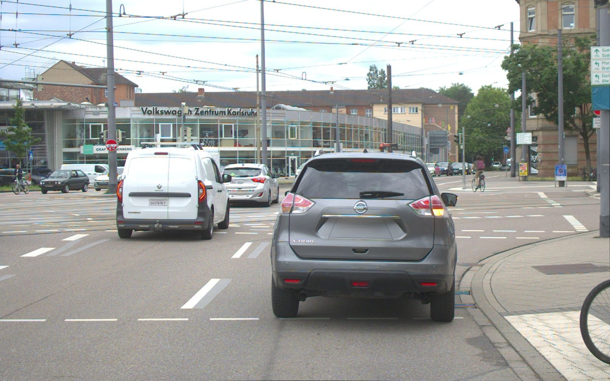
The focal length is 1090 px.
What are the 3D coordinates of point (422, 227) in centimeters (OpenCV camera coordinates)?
(108, 37, 983)

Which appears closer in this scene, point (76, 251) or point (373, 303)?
point (373, 303)

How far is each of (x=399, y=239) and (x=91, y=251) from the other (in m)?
9.88

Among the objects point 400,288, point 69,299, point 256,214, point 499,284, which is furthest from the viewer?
point 256,214

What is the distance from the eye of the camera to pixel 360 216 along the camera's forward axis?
9.77 m

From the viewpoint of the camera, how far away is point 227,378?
25.9 ft

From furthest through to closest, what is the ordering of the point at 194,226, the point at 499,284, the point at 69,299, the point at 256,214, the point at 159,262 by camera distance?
the point at 256,214, the point at 194,226, the point at 159,262, the point at 499,284, the point at 69,299

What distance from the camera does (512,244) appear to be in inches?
814

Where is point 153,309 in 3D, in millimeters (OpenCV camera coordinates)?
(-1624, 1322, 11805)

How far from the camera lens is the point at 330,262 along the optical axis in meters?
9.82

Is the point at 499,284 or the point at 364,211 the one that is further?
the point at 499,284

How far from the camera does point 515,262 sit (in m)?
17.4

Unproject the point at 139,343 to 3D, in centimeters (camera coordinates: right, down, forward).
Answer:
(-143, 136, 953)

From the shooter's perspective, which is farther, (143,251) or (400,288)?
(143,251)

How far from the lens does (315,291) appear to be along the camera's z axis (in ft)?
32.5

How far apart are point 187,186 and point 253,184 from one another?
14.6 metres

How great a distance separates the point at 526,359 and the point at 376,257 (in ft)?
5.38

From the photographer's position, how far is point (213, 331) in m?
10.3

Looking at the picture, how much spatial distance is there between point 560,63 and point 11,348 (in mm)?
73456

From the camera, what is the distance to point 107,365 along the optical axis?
333 inches

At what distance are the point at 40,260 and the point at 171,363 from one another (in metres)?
9.16

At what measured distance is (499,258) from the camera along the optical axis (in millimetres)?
18204

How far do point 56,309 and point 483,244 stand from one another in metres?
11.0
